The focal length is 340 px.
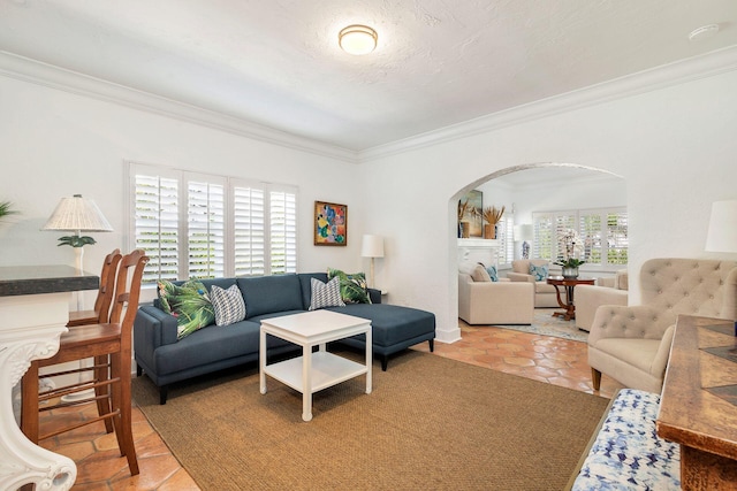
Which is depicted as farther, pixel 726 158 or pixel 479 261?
pixel 479 261

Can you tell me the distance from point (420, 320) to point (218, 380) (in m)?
2.08

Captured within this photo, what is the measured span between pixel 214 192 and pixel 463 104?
286 centimetres

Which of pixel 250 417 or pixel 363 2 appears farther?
pixel 250 417

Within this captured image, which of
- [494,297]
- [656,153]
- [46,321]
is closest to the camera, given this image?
[46,321]

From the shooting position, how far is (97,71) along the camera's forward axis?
9.43 ft

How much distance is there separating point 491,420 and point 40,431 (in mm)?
3058

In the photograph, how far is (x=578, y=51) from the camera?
100 inches

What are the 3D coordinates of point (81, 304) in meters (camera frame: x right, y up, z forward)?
(-2.51, -0.51, 2.96)

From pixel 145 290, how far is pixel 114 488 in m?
1.97

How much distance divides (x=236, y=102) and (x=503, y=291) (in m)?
4.34

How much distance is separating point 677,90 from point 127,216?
4956mm

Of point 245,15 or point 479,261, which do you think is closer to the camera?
point 245,15

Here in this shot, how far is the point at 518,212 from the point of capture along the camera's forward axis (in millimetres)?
8461

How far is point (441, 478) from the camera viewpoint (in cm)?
179

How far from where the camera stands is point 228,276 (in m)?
3.89

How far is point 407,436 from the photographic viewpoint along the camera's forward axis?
219cm

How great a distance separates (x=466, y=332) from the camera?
479cm

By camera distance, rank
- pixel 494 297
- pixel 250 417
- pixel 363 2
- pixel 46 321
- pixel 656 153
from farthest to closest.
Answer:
pixel 494 297 → pixel 656 153 → pixel 250 417 → pixel 363 2 → pixel 46 321

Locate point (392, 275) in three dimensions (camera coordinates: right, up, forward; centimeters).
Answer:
(35, -44, 496)

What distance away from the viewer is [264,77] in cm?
295

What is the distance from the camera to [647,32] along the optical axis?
7.63 ft

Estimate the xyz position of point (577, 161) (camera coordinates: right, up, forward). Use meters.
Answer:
(2.03, 0.82, 3.29)
